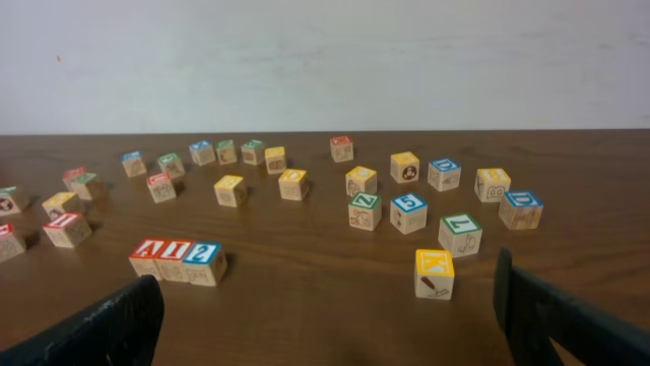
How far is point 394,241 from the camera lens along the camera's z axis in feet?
1.183

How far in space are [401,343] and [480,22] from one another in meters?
0.477

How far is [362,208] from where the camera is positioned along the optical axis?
36.7 cm

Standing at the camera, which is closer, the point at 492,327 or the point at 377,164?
the point at 492,327

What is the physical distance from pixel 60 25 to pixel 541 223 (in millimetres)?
870

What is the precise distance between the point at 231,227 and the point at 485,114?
461mm

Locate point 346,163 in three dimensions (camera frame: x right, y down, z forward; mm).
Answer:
(40, -29, 523)

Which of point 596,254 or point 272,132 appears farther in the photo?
point 272,132

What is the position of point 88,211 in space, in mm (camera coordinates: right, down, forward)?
(-330, 43, 464)

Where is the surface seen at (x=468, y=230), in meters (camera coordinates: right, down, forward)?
(0.143, 0.047, 0.319)

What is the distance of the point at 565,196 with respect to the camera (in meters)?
0.401

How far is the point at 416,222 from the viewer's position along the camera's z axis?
36.5 centimetres

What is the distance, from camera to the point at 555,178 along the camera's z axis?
437 millimetres

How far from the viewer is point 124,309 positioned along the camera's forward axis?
78 mm

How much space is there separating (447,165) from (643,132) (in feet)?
1.216

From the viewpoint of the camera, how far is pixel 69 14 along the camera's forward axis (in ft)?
2.027

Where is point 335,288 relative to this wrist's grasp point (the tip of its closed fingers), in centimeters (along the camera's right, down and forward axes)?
(1.4, 6.6, 21.8)

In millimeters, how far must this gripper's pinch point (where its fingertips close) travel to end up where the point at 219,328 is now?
230

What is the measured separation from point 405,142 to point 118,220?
17.81 inches

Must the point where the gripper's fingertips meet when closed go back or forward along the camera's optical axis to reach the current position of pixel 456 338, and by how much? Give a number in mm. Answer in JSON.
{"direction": "forward", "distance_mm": 165}

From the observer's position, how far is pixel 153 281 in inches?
3.60

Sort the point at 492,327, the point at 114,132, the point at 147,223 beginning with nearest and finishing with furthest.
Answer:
the point at 492,327 → the point at 147,223 → the point at 114,132

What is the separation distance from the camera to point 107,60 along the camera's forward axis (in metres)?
0.651

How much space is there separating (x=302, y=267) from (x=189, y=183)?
0.268m

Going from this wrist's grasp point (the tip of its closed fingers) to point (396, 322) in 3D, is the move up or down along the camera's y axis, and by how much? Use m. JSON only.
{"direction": "down", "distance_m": 0.084}

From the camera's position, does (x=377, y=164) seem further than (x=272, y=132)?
No

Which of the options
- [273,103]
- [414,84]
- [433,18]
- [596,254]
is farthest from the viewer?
[273,103]
